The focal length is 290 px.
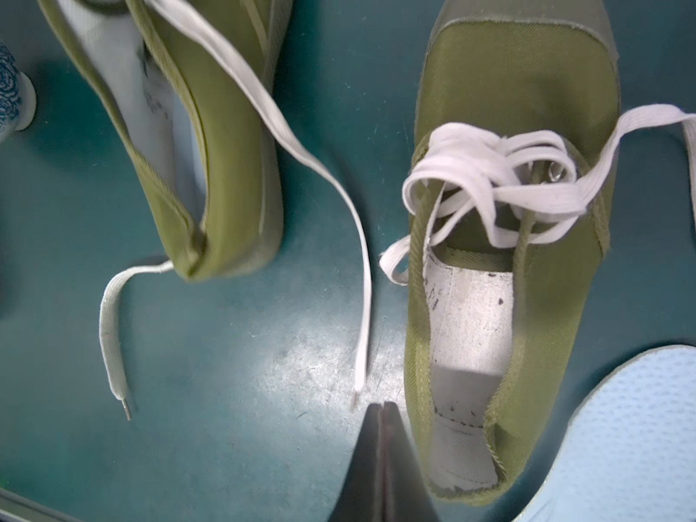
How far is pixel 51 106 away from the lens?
0.940 ft

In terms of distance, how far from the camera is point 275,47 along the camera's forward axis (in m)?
0.188

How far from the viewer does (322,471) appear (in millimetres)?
234

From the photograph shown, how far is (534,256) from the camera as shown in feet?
0.375

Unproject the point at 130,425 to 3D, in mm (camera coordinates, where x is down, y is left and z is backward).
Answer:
(141, 198, -289)

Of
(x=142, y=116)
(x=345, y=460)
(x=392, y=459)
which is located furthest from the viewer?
(x=345, y=460)

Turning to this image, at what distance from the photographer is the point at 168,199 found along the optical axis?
157mm

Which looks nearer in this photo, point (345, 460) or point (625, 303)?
point (625, 303)

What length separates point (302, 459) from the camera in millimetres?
239

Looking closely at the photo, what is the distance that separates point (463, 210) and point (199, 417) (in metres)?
0.274

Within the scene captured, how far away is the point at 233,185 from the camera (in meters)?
0.175

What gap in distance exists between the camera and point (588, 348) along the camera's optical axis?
171mm

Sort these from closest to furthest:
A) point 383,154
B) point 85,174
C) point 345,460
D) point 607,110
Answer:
1. point 607,110
2. point 383,154
3. point 345,460
4. point 85,174

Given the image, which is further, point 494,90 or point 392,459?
point 494,90

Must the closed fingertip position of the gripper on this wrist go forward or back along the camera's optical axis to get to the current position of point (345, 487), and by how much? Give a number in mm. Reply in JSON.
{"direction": "back", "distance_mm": 26}

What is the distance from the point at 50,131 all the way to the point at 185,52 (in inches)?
9.38

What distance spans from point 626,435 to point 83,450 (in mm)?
455

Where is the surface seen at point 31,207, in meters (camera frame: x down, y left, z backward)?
(-0.048, 0.297, -0.304)

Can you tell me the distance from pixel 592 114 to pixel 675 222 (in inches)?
3.71

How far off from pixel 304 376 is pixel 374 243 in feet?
0.365

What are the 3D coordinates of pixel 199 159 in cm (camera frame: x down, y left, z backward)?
(-5.3, 8.3, -17.2)

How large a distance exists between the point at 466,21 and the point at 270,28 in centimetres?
11.1

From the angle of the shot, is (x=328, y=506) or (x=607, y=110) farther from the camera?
(x=328, y=506)

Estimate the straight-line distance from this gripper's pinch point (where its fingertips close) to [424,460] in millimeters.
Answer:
49

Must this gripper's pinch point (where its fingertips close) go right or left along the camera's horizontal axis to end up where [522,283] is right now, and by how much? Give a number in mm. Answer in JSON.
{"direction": "right", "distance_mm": 62}

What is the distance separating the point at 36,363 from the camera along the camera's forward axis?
1.047 feet

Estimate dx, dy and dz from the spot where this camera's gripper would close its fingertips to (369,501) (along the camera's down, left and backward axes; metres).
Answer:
(0.000, 0.004, 0.031)
